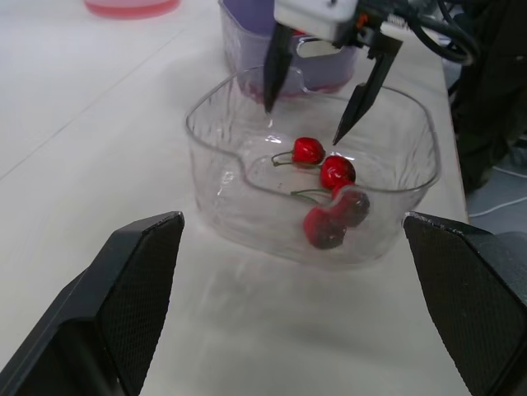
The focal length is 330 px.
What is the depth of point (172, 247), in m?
0.091
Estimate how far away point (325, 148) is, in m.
0.323
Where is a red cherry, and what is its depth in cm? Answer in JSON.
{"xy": [338, 169], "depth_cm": 27.2}
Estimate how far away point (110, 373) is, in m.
0.061
